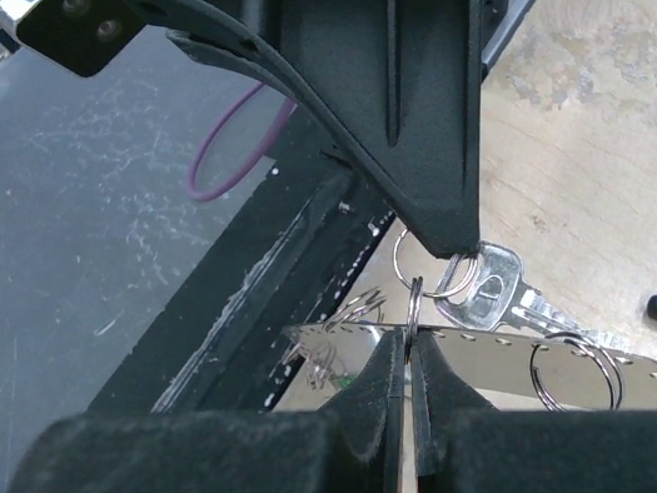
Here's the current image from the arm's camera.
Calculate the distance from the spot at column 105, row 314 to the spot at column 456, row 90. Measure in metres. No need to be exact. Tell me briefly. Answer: Roughly 0.35 meters.
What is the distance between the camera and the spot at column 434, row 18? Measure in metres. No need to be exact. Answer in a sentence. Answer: That's 0.14 meters.
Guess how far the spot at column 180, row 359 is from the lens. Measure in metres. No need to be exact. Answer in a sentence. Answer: Its depth is about 0.38 meters.
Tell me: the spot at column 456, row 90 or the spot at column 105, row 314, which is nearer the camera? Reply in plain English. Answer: The spot at column 456, row 90, by the look of it.
